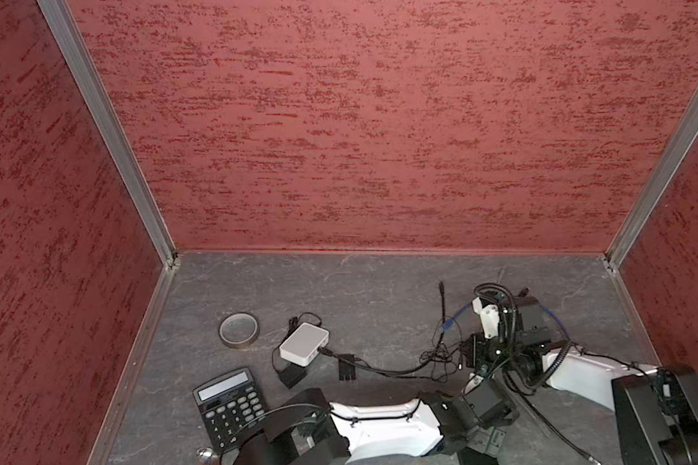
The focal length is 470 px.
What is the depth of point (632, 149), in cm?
104.0
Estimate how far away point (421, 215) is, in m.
1.18
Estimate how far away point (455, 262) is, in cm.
123.1
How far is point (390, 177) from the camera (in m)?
1.09
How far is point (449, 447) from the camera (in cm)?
66.2
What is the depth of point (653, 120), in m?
0.99
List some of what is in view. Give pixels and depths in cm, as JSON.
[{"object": "black power adapter with cable", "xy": [289, 374], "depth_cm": 98.6}, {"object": "brown tape roll", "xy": [236, 330], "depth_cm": 108.1}]
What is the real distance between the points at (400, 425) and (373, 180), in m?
0.67
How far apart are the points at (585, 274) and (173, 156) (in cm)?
104.2
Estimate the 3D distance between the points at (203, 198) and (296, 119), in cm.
32.9
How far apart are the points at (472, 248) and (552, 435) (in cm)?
54.0
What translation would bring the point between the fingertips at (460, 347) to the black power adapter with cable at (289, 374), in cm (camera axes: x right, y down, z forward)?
-36.0, 5.8, -0.4
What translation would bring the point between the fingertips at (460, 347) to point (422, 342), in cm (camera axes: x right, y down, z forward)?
-7.1, -0.1, 8.6
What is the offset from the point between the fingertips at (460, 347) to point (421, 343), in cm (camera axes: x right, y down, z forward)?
-7.4, 0.0, 8.9
